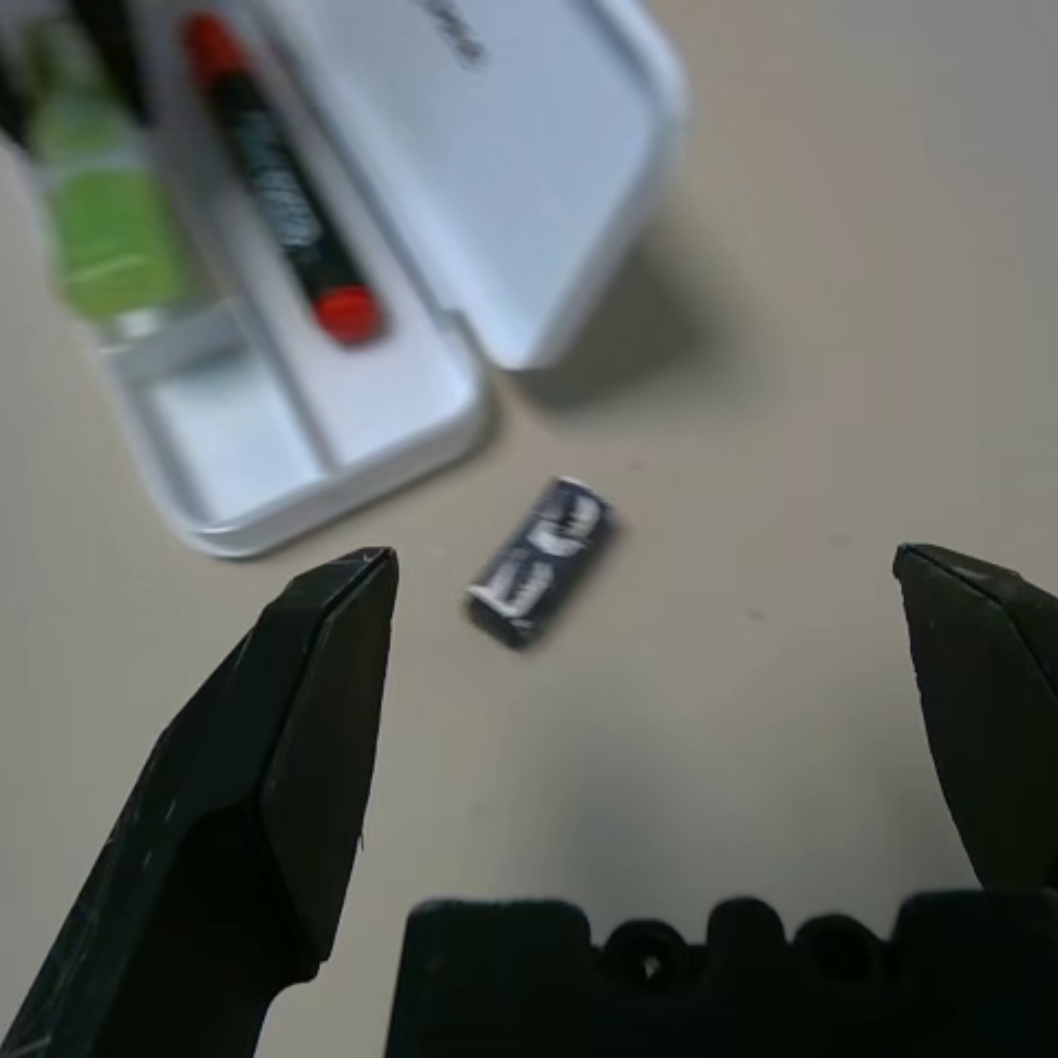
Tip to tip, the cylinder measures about 4.3 cm.
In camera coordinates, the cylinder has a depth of 21.3 cm.
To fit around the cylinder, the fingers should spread 2.0 cm.
